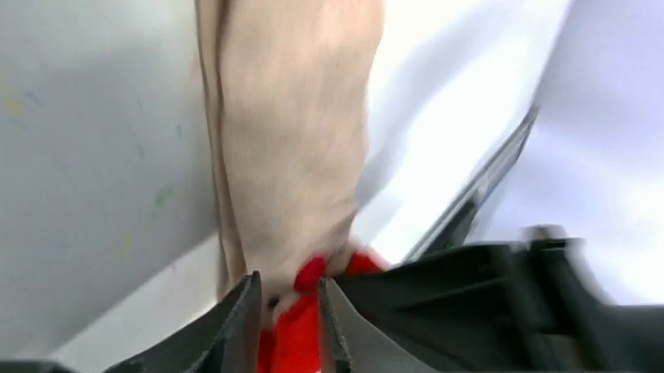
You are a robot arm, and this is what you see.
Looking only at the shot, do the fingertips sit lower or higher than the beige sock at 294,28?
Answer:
lower
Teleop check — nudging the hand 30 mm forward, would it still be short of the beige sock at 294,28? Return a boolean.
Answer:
true
